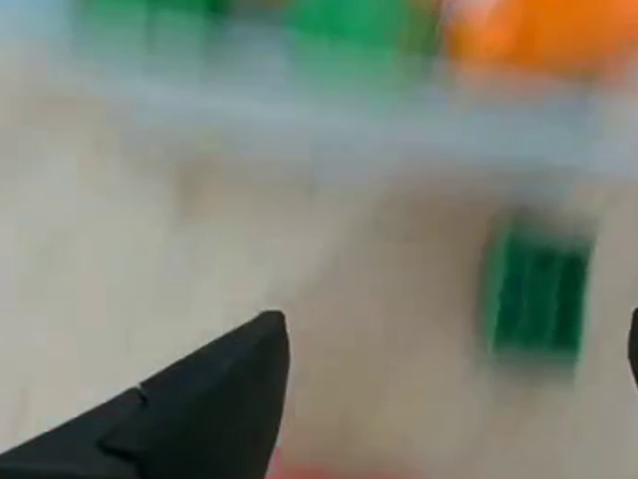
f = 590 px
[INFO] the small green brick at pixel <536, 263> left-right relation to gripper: Right.
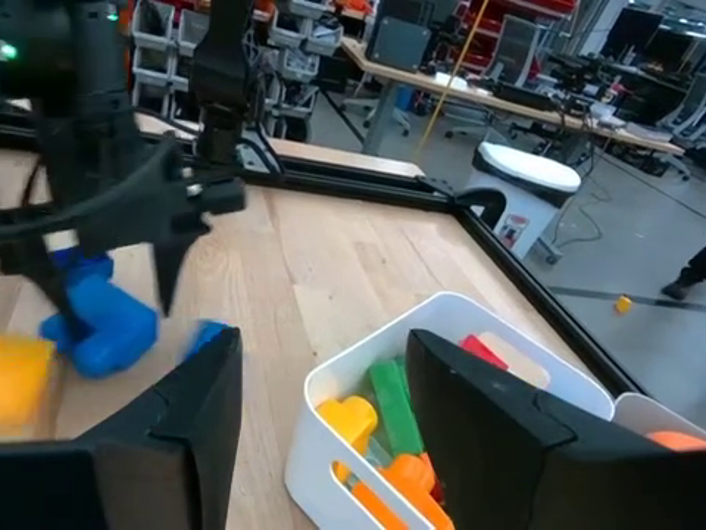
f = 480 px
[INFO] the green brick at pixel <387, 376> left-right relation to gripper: Right.
